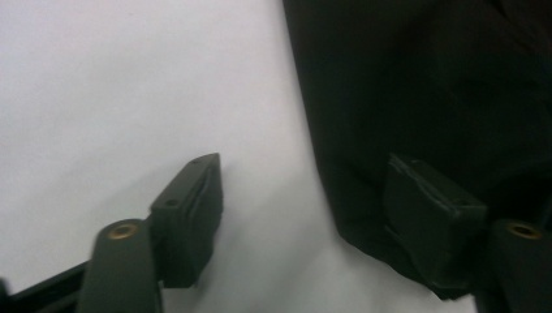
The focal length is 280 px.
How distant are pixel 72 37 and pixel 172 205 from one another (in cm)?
10.3

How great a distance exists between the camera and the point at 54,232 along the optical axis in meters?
0.092

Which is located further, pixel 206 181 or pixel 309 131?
pixel 309 131

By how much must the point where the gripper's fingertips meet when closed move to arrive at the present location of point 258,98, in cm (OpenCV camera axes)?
(-1.8, -3.4, 1.7)

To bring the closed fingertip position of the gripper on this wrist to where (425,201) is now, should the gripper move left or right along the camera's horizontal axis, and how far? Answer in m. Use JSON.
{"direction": "right", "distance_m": 0.031}

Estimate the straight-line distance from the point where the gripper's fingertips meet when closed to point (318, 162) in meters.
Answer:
0.009

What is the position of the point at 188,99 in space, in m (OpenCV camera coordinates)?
(-0.038, -0.024, 0.121)

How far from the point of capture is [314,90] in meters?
0.134

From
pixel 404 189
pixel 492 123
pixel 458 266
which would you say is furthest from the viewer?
pixel 492 123

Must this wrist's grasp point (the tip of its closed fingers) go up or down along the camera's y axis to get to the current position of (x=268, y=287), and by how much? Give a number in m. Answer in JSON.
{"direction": "down", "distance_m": 0.040}

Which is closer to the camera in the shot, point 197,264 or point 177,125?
point 197,264

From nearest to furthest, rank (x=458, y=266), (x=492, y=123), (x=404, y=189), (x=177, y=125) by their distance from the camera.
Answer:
(x=458, y=266) → (x=404, y=189) → (x=177, y=125) → (x=492, y=123)

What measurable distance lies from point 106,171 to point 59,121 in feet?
0.089

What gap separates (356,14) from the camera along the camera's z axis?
0.561 feet

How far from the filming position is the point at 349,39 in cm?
16.4

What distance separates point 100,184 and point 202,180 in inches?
1.85

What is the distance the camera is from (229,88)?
0.423ft

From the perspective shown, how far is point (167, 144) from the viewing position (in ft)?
0.367

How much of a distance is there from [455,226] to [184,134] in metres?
0.097

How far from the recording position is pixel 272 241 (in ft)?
0.350

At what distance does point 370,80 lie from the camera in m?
0.157

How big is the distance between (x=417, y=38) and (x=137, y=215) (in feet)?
0.610

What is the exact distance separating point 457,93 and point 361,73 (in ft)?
0.216

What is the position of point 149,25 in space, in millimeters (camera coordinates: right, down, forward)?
(-60, -62, 132)

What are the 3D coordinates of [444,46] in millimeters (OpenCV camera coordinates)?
(109, -71, 181)

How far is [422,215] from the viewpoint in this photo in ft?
0.256
